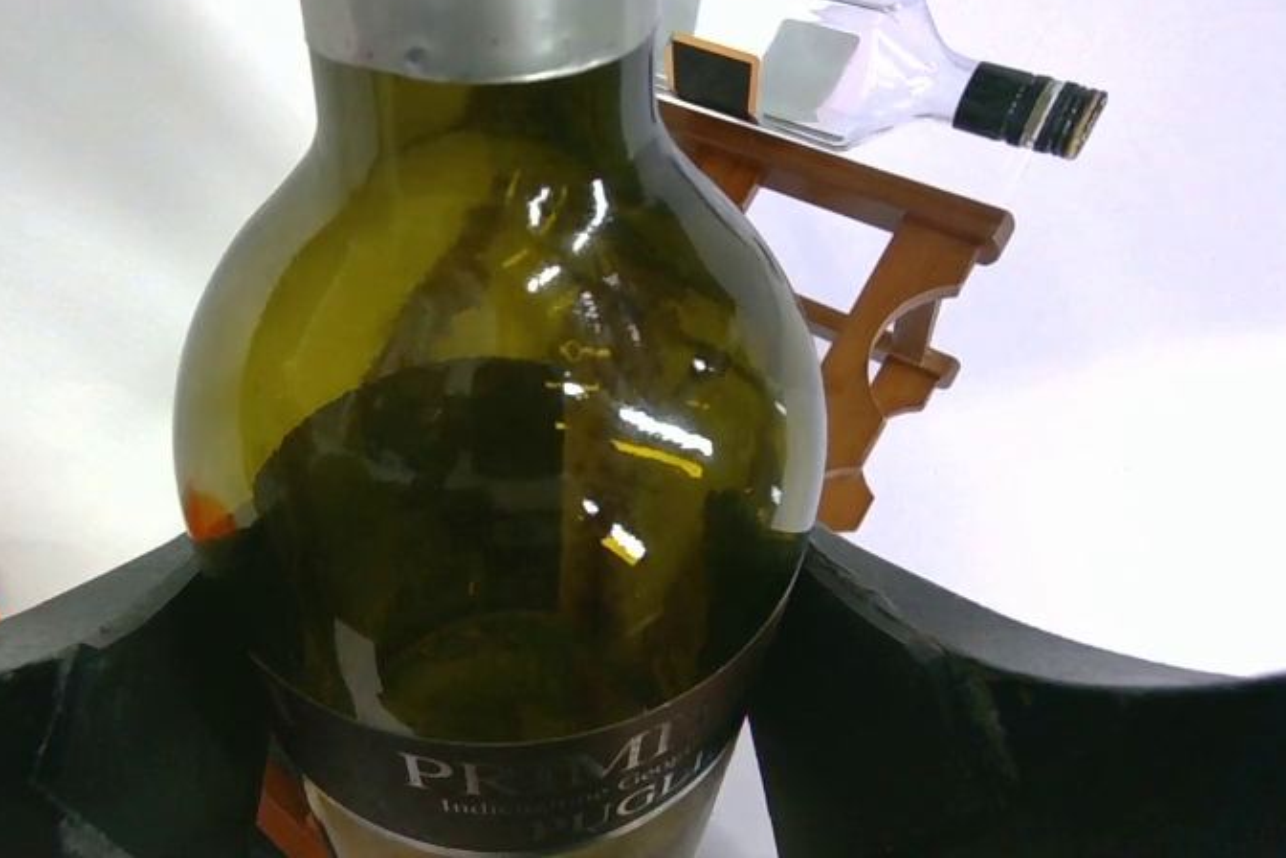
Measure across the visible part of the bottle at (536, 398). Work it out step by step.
Actual span: about 6.3 cm
Endpoints: (177, 398), (821, 398)
Apparent span = 821 - 177 = 644 px
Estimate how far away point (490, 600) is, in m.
0.067
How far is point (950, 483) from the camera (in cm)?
62.8
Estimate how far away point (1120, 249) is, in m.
0.638
